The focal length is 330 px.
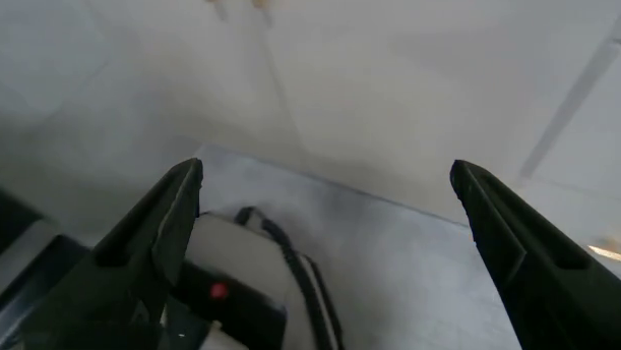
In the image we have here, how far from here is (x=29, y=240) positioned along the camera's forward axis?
0.456m

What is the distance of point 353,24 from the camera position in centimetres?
36.7

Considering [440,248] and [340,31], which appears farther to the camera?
[440,248]

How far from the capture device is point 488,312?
0.661 m

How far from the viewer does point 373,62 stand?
0.399 meters

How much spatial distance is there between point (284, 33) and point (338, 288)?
0.558 m

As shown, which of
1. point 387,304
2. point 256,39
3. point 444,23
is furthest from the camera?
point 387,304

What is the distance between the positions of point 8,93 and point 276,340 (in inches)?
25.16

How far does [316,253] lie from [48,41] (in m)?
0.691

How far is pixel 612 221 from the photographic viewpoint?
446 mm

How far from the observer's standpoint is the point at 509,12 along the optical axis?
28.6 centimetres

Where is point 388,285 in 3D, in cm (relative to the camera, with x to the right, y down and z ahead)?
(17.1, 24.2, 73.2)

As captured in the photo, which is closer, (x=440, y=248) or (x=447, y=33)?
(x=447, y=33)

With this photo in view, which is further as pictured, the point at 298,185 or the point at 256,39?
the point at 298,185

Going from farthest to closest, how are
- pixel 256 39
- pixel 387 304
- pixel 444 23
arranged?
pixel 387 304
pixel 256 39
pixel 444 23

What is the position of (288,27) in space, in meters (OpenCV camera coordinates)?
(-0.028, -0.181, 0.412)

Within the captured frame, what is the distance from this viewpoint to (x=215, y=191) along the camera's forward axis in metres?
0.953

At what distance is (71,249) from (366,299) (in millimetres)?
559

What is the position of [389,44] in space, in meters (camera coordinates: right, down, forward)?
(0.087, -0.143, 0.366)

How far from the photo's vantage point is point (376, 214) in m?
0.802

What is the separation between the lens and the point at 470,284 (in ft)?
2.260

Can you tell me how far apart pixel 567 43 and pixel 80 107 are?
814mm

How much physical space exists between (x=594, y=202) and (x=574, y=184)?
43 mm
